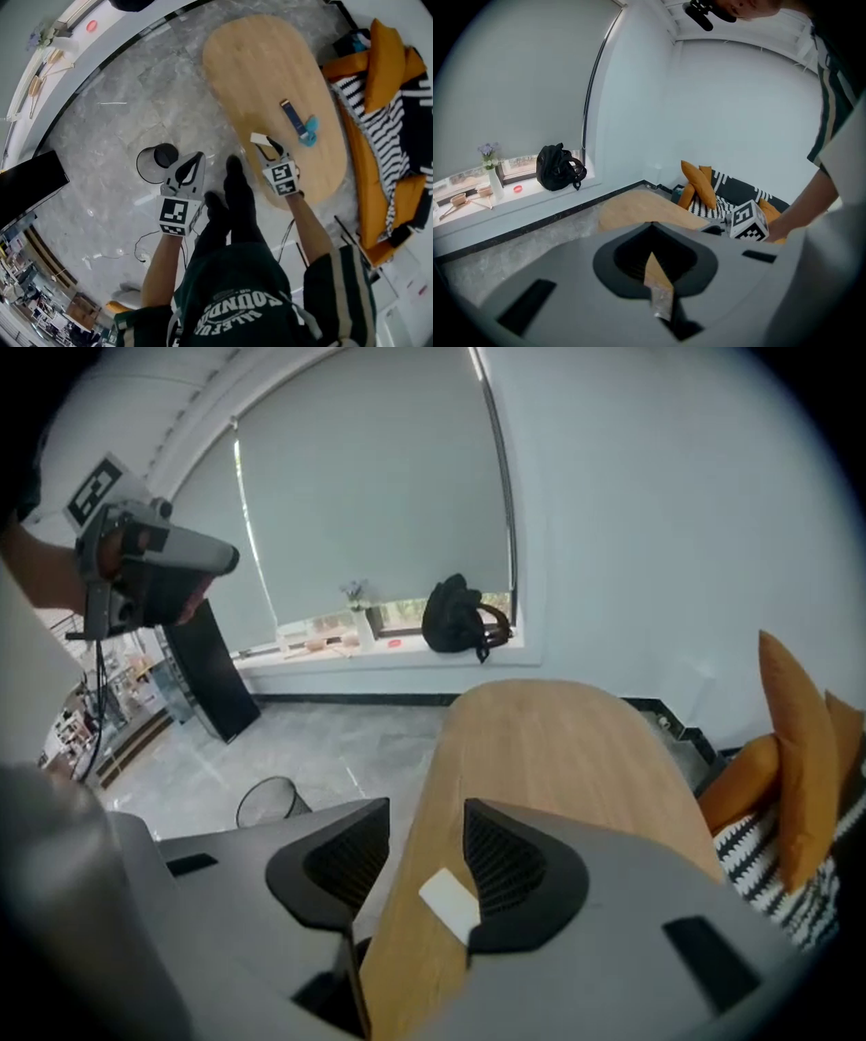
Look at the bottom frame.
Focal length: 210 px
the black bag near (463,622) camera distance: 0.93 meters.
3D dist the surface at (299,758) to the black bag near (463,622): 1.15 meters.
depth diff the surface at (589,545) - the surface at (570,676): -0.35 meters.
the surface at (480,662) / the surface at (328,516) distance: 1.29 meters.
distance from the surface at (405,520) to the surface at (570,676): 1.26 meters.
